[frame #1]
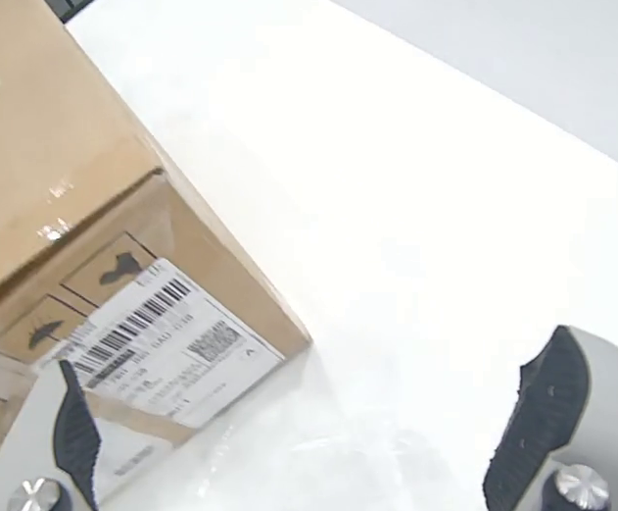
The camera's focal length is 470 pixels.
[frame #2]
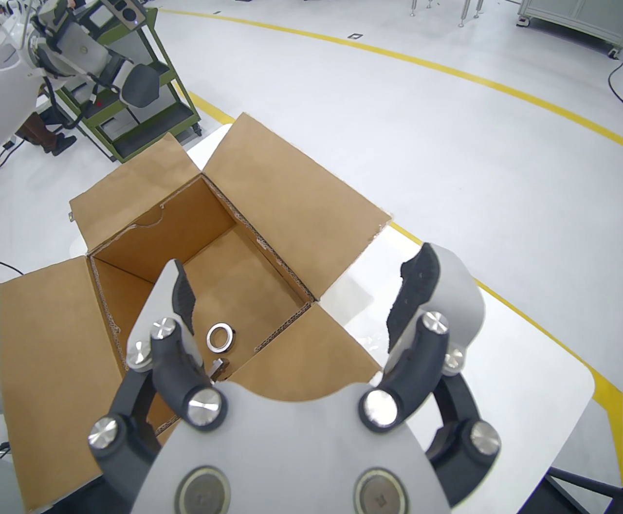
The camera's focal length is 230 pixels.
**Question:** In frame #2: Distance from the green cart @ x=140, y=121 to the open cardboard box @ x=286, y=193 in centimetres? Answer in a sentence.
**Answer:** The 3D distance between the open cardboard box @ x=286, y=193 and the green cart @ x=140, y=121 comes to 187.7 cm.

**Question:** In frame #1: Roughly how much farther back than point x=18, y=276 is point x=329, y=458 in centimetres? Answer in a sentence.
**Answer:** The depth of point x=329, y=458 minus the depth of point x=18, y=276 comes out to 8.1 cm.

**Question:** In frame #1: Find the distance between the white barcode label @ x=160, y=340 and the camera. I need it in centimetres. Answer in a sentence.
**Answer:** The white barcode label @ x=160, y=340 sits 22.1 cm from the camera.

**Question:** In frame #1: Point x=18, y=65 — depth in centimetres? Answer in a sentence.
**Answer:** Point x=18, y=65 appears at a camera distance of 25.5 cm.

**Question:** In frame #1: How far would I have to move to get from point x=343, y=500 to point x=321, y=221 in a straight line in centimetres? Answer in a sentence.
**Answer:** Point x=321, y=221 lies at a distance from point x=343, y=500 of about 19.2 cm.

